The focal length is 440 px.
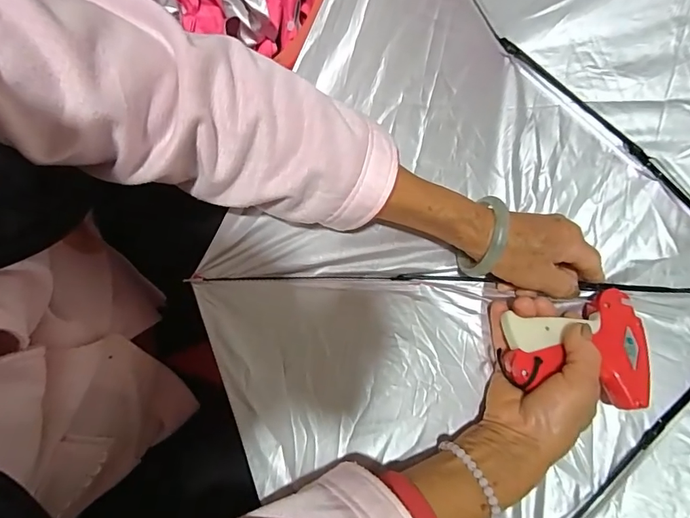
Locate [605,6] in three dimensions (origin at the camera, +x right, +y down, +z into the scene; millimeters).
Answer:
(243, -236, 408)

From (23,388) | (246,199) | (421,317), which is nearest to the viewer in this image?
(23,388)

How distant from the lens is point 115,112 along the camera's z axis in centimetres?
22.3

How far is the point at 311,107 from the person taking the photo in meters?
0.293

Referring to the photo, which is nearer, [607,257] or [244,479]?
[244,479]

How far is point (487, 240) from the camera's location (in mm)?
350

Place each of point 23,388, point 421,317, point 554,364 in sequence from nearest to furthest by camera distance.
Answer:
1. point 23,388
2. point 554,364
3. point 421,317

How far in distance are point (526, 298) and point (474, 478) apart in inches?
5.92

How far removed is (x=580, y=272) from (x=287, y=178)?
0.271 meters

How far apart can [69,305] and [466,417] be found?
31.7cm

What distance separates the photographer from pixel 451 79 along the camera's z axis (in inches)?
16.03

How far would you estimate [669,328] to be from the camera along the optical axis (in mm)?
391

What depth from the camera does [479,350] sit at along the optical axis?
388mm

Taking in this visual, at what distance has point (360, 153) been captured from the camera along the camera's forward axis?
0.305 meters

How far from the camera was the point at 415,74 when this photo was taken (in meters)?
0.392

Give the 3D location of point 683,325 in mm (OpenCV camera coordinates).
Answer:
(302, 59, 390)

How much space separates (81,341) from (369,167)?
227 millimetres

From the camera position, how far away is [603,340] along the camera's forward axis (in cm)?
36.6

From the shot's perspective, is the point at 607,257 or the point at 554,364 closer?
the point at 554,364

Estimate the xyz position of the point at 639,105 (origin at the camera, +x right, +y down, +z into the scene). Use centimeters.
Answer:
(27.6, -14.3, 40.9)

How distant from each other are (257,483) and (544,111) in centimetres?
40.9

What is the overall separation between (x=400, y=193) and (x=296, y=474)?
0.224 metres

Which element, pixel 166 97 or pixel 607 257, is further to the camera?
pixel 607 257
